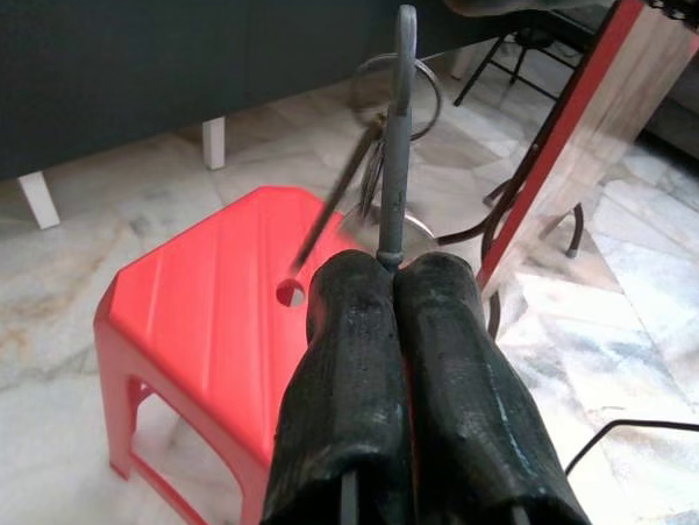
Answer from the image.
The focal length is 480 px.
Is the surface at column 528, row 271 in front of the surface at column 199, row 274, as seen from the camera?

No.

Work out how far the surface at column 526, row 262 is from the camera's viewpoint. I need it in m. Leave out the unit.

1.217

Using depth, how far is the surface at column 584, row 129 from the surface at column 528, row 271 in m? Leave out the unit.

0.701

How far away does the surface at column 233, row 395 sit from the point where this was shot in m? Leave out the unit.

0.390

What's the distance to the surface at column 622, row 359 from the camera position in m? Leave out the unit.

1.077

